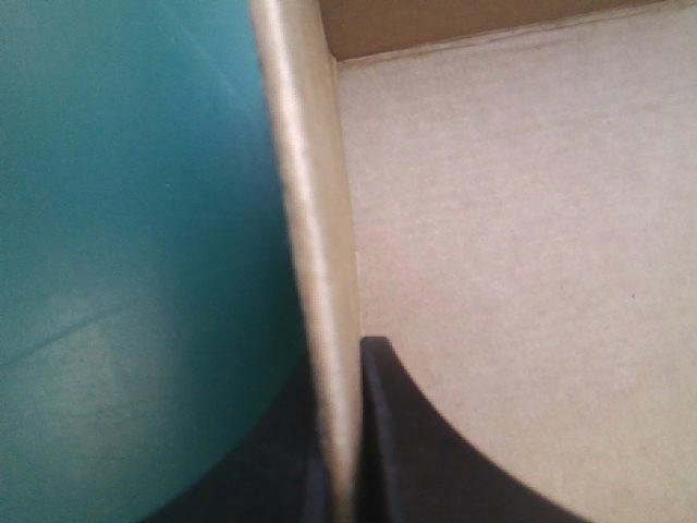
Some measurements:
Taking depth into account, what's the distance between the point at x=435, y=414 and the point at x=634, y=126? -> About 120 millimetres
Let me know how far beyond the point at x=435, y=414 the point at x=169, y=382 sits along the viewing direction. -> About 92 millimetres
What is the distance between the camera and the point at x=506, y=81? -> About 158 millimetres
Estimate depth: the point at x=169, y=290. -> About 176 millimetres
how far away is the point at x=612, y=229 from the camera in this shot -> About 160 millimetres
